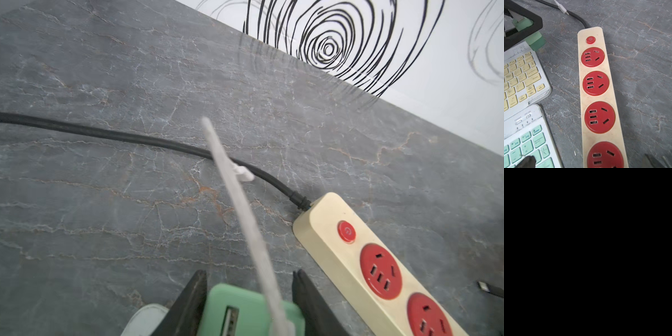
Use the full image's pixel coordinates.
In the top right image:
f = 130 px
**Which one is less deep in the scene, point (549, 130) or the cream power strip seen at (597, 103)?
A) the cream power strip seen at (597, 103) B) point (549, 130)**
A)

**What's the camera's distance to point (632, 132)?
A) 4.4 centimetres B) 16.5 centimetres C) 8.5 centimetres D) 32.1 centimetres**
B)

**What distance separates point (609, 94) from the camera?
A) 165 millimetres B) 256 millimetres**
A)

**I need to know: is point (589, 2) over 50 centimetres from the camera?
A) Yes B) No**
B)

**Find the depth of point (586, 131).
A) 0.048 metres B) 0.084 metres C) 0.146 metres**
C)

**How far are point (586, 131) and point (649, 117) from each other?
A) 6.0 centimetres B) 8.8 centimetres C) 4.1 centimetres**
B)

